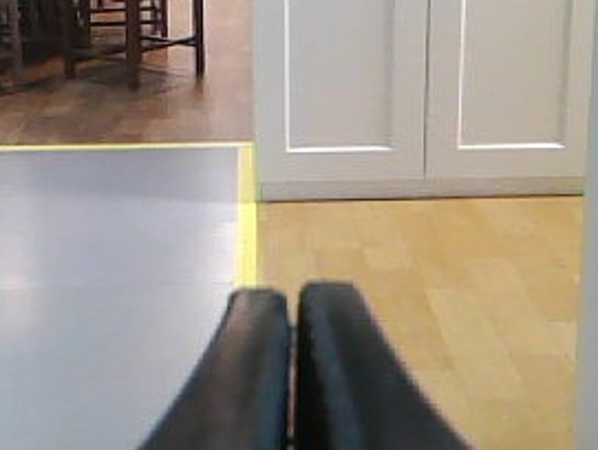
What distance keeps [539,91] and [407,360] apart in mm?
1076

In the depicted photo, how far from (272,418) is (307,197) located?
116.06 inches

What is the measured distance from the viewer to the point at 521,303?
2.380 m

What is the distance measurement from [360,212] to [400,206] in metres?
0.116

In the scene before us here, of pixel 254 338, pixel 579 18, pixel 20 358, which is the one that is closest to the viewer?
pixel 254 338

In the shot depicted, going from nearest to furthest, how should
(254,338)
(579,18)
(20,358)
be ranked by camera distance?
1. (254,338)
2. (20,358)
3. (579,18)

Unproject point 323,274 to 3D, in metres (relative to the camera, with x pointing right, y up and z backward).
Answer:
(0.056, -0.116, -2.555)

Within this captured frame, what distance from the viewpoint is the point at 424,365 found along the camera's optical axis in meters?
2.162

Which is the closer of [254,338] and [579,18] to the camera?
[254,338]

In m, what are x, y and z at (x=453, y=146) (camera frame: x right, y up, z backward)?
(0.422, 0.212, -2.964)

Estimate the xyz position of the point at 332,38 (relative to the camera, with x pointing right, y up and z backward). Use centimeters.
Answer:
(8.9, 49.7, -287.4)

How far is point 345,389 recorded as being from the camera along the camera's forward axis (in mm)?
96

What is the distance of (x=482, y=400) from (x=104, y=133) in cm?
205.1

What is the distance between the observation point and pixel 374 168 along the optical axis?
299.3cm

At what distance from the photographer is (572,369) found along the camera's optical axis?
2119 millimetres

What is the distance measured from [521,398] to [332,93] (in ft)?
3.812

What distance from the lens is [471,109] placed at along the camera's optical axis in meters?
2.935

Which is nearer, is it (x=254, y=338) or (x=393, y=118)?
(x=254, y=338)

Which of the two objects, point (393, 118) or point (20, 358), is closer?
point (20, 358)

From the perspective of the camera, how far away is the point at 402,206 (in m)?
2.953

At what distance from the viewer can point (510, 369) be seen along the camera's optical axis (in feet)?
6.997

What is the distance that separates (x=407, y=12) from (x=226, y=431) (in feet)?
9.273

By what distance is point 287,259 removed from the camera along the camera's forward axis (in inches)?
105.00
